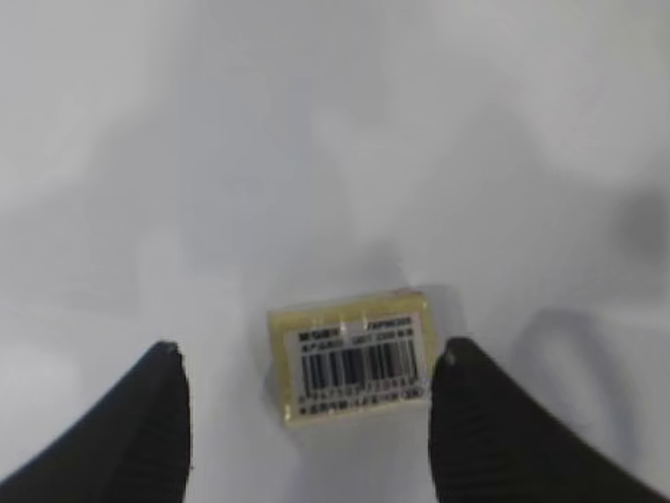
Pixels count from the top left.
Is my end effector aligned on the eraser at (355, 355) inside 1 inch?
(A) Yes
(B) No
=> (A)
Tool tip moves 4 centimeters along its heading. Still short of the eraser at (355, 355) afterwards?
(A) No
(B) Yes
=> (A)
